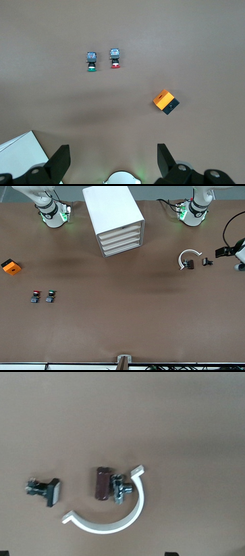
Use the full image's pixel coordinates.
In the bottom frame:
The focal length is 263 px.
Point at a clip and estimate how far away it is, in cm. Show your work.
Pixel: (46, 490)
Endpoints: (26, 492), (59, 492)
Apparent size = 59 - 26 = 33 px
True size ≈ 6.5 cm
Depth = focal length × true size / apparent size = 263 × 6.5 / 33 = 51.8 cm
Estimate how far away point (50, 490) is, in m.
0.506
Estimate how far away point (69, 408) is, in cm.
47.0
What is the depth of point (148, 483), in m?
0.526
